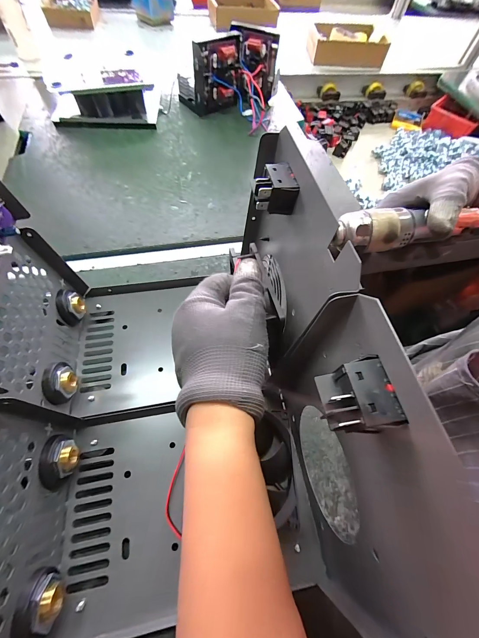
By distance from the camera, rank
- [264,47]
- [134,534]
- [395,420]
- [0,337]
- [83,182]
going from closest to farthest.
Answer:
1. [395,420]
2. [0,337]
3. [134,534]
4. [83,182]
5. [264,47]

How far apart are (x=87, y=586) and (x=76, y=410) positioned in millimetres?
134

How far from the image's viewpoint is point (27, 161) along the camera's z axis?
0.451m

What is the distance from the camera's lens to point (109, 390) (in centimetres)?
26.8

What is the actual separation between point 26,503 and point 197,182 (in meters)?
0.469

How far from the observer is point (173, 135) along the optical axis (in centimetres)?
52.0

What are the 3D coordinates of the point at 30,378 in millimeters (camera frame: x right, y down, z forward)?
(-172, 49, 214)

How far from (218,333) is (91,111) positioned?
1.971 ft

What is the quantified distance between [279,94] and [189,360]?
748mm

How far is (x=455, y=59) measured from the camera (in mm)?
1124

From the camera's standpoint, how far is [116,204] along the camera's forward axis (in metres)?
0.422

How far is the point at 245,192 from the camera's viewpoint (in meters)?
0.457

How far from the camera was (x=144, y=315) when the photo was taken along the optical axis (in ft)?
1.033

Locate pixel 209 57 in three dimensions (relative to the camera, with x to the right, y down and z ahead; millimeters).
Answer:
(-56, -492, 488)

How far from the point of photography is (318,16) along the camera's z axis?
1013 millimetres

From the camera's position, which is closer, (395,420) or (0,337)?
(395,420)

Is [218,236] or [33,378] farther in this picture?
[218,236]

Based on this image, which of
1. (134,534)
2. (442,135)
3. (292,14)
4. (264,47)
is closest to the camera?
(134,534)

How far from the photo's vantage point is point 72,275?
0.286 m

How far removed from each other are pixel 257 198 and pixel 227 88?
518 mm

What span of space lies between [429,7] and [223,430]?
1.929m

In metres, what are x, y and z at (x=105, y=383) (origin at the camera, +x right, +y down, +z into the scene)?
(-0.141, 0.067, 0.272)

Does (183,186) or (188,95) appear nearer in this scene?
(183,186)
